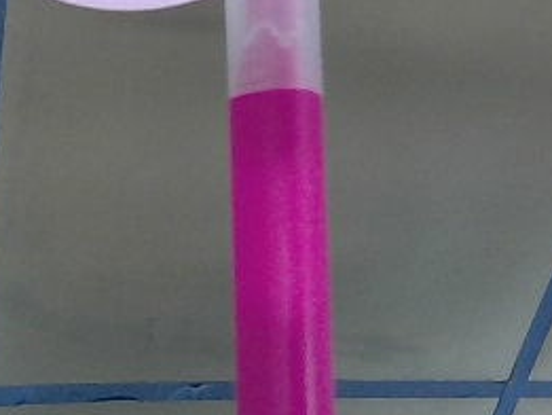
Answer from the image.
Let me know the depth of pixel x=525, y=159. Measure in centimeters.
37.5cm
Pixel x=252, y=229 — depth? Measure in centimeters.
15.0cm
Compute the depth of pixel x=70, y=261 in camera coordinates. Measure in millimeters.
346mm
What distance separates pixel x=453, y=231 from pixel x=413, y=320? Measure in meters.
0.044m
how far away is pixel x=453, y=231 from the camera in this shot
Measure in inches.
15.2in
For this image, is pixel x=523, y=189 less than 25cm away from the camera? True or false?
false
